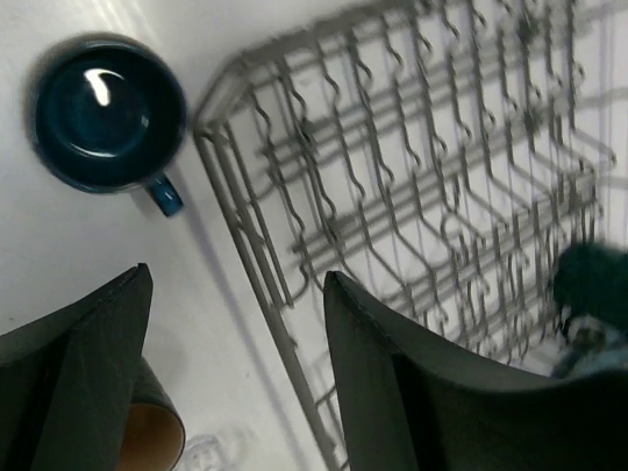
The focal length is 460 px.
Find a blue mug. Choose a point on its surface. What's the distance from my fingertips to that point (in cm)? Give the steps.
Where the fingertips would meet: pixel (236, 278), depth ≈ 14.9 cm
Blue mug: pixel (109, 119), depth ≈ 27.0 cm
Ahead = object depth − fingertip depth = 27.0 − 14.9 = 12.1 cm
Right of the fingertips ≈ -8.0 cm
Down from the fingertips ≈ -8.0 cm
Distance = √(ahead² + right² + down²) = √(12.1² + (-8.0)² + (-8.0)²) = 16.6 cm
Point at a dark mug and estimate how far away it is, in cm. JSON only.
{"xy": [154, 441], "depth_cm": 27.7}
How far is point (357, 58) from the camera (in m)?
0.334
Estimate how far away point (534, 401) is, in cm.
4.3
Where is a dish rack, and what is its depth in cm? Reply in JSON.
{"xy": [420, 142], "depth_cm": 38.4}
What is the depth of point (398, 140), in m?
0.375
